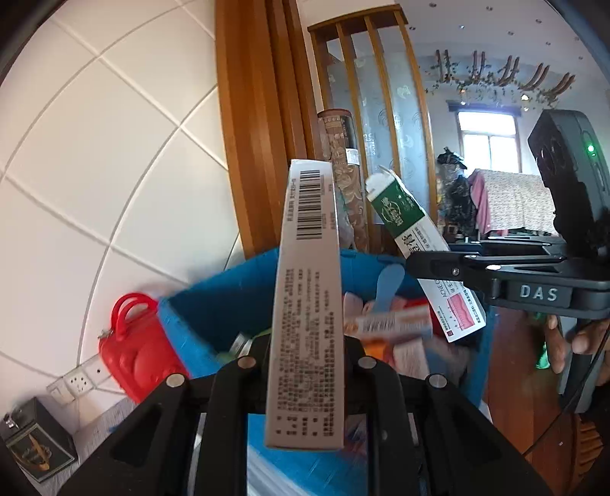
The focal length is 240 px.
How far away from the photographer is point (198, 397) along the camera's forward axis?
6.4 cm

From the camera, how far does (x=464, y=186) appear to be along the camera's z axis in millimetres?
2634

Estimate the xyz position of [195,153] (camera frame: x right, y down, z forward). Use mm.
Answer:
(-345, -334, 637)

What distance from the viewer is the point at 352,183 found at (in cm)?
117.6

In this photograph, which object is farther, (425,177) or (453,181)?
(453,181)

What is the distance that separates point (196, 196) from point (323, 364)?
2.401 feet

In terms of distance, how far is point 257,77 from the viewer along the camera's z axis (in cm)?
62.4

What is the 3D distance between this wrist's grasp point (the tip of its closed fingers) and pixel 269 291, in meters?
0.53

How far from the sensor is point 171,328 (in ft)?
1.11

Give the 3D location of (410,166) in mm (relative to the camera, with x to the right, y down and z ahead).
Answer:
(627, -540, 1209)

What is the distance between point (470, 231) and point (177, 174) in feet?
11.78

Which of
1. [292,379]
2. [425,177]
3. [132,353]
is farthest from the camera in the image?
[425,177]

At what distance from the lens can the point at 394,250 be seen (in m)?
1.54

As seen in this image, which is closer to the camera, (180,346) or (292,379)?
(292,379)

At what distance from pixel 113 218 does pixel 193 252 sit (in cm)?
28.3

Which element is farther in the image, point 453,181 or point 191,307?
point 453,181

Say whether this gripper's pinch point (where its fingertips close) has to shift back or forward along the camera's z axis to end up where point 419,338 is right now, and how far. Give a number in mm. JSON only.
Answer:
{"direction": "forward", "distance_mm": 146}

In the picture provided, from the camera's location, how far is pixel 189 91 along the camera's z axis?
21.97 inches

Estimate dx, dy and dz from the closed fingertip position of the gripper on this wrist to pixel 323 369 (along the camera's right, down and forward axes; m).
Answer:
(0.006, -0.001, -0.064)

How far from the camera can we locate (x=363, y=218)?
4.152 ft

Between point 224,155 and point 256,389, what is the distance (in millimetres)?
817

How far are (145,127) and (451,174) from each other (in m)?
3.63

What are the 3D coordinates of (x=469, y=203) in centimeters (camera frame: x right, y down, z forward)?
(235.5, -76.8, 266.1)

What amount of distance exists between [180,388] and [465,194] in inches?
141.83

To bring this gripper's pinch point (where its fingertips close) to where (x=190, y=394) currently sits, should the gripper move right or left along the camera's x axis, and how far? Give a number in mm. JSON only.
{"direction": "left", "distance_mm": 40}

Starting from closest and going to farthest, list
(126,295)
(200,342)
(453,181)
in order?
(200,342) < (126,295) < (453,181)

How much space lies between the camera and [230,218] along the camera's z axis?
2.605 ft
